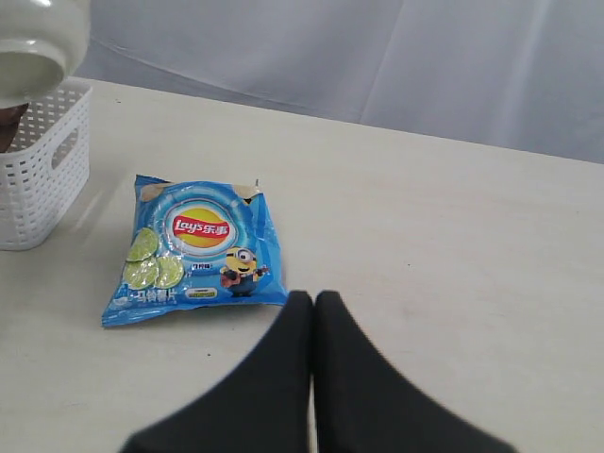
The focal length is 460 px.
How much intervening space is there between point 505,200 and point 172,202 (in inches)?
15.62

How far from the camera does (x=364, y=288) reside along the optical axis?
1.329 ft

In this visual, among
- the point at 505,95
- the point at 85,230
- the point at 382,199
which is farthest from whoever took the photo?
the point at 505,95

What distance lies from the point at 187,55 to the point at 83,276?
566 millimetres

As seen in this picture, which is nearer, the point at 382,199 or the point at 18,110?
the point at 18,110

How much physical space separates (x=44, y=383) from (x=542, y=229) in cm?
49.7

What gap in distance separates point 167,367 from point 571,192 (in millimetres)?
546

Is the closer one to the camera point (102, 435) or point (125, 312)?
point (102, 435)

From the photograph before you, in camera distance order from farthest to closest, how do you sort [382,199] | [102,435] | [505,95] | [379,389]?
[505,95]
[382,199]
[102,435]
[379,389]

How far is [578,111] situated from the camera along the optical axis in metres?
0.827

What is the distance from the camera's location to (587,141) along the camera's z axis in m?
0.842

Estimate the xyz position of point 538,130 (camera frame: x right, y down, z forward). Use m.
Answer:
(0.430, -0.139, 0.849)

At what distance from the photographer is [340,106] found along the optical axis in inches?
33.65

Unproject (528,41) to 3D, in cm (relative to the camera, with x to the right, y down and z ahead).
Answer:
(38.3, -27.8, 78.8)

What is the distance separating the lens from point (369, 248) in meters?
0.450

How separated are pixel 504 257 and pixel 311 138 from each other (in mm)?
281

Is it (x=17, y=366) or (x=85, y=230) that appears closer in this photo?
(x=17, y=366)

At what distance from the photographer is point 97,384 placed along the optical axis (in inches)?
11.63

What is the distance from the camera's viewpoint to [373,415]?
2.50 inches

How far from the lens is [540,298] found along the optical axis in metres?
0.431

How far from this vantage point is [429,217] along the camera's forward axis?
1.675 ft

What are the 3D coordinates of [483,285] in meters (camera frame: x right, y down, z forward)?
(0.169, 0.072, 0.433)

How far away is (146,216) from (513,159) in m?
0.521
